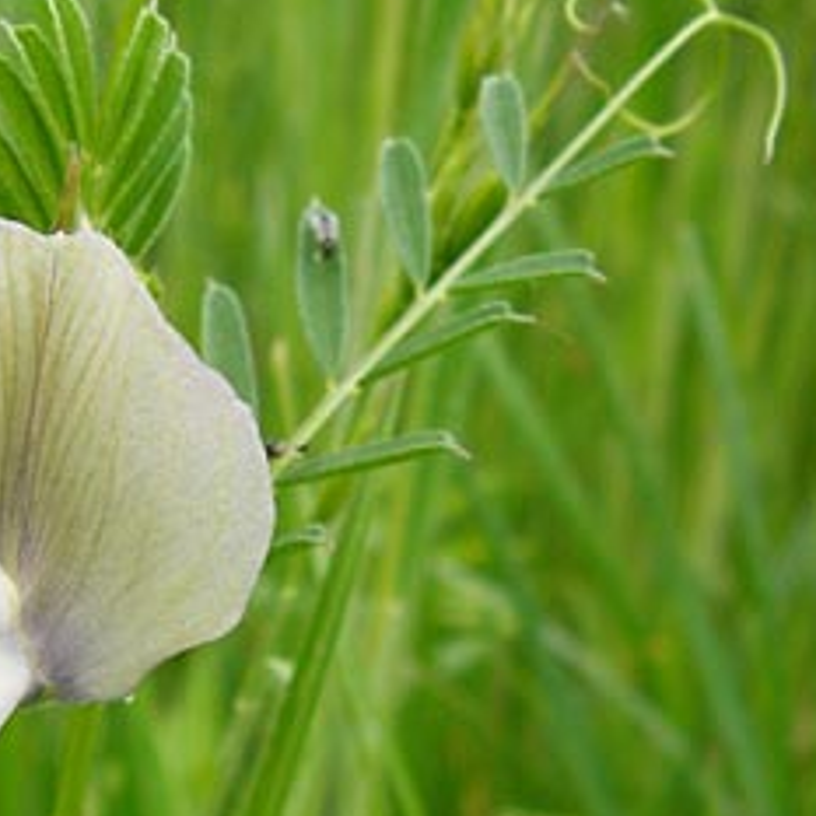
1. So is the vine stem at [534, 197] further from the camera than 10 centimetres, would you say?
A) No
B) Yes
B
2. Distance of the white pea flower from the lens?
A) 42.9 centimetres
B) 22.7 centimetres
B
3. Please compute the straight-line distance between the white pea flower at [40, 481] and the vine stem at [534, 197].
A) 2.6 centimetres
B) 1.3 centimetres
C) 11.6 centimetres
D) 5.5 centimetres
D
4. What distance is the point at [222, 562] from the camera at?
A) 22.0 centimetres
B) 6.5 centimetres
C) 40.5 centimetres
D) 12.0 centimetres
A
